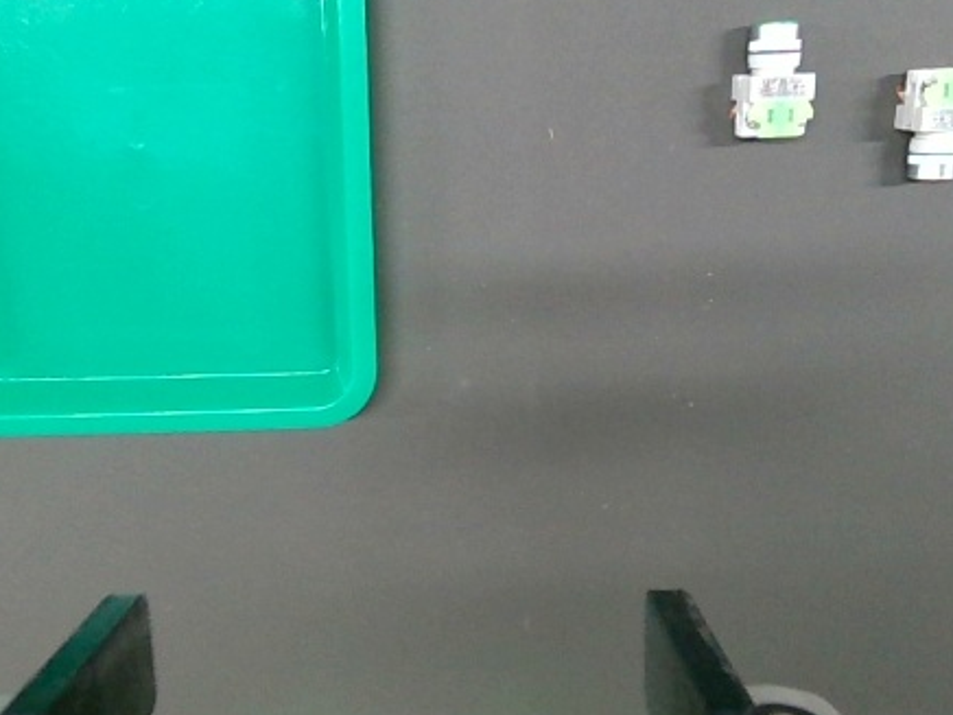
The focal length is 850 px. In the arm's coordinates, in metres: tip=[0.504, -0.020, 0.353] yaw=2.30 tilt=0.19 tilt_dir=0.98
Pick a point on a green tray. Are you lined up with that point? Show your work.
Green tray: pixel (101, 123)
Where the gripper would land: (408, 272)
Offset right in the picture ~ -0.169 m
Offset up in the picture ~ 0.090 m
Picture right, in the arm's axes = (cos(yaw), sin(yaw)) = (cos(2.30), sin(2.30)) = (-0.666, 0.746)
Picture up, in the arm's axes = (-sin(yaw), cos(yaw)) = (-0.746, -0.666)
Move = offset right * picture right + offset up * picture up = -0.169 * (-0.666, 0.746) + 0.090 * (-0.746, -0.666) = (0.045, -0.186) m
Goal = tip + move = (0.504, -0.020) + (0.045, -0.186) = (0.549, -0.206) m
Distance to move = sqrt(0.045**2 + (-0.186)**2) = 0.191 m
Lined up (within 0.02 m)? 0.191 >= 0.02, so no
